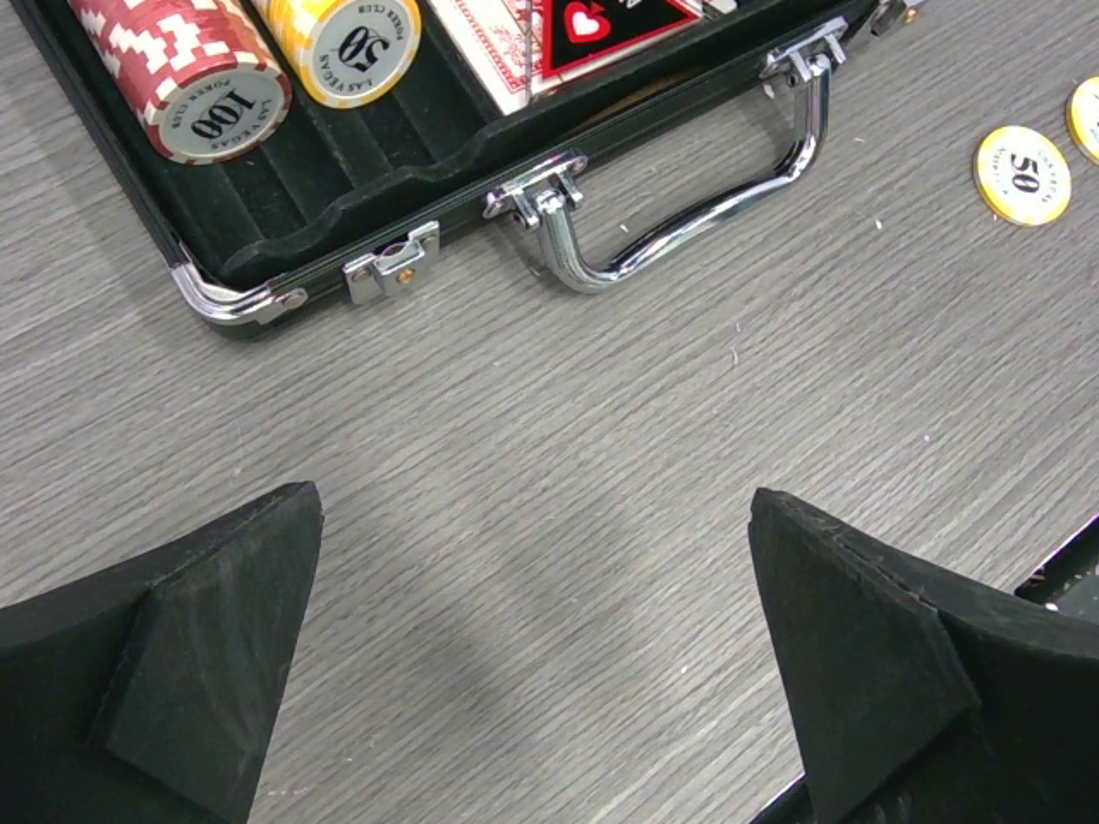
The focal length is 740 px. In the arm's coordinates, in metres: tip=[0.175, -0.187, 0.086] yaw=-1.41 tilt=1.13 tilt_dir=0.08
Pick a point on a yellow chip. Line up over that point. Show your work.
Yellow chip: at (1024, 175)
Going straight down, the gripper lands at: (491, 535)
Error right in the picture ≈ 0.199 m
Error up in the picture ≈ 0.137 m
Picture right, in the arm's axes = (cos(yaw), sin(yaw)) = (cos(-1.41), sin(-1.41)) = (0.160, -0.987)
Picture up, in the arm's axes = (-sin(yaw), cos(yaw)) = (0.987, 0.160)
Move = error right × picture right + error up × picture up = 0.199 × (0.160, -0.987) + 0.137 × (0.987, 0.160) = (0.167, -0.174) m
New position = tip + move = (0.175, -0.187) + (0.167, -0.174) = (0.342, -0.361) m
Distance to move = √(0.167² + (-0.174)²) = 0.241 m
Lined up before moving (within 0.02 m)? 0.241 ≥ 0.02, so no
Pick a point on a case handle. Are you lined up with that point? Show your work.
Case handle: at (538, 196)
Going straight down, the gripper lands at: (491, 535)
Error right in the picture ≈ 0.008 m
Error up in the picture ≈ 0.091 m
Picture right, in the arm's axes = (cos(yaw), sin(yaw)) = (cos(-1.41), sin(-1.41)) = (0.160, -0.987)
Picture up, in the arm's axes = (-sin(yaw), cos(yaw)) = (0.987, 0.160)
Move = error right × picture right + error up × picture up = 0.008 × (0.160, -0.987) + 0.091 × (0.987, 0.160) = (0.091, 0.007) m
New position = tip + move = (0.175, -0.187) + (0.091, 0.007) = (0.266, -0.180) m
Distance to move = √(0.091² + 0.007²) = 0.091 m
Lined up (within 0.02 m)? 0.091 ≥ 0.02, so no
